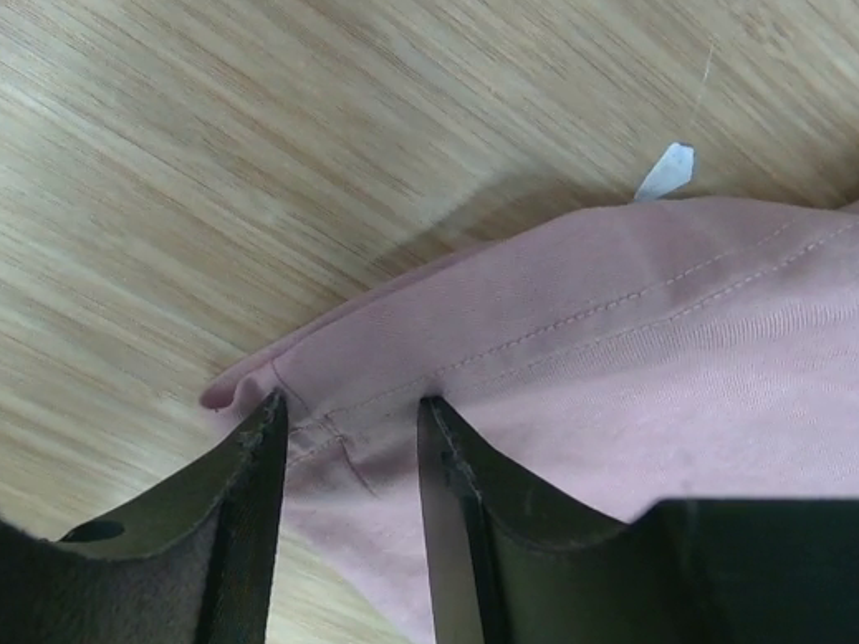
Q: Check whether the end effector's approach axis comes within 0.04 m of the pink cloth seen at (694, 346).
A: No.
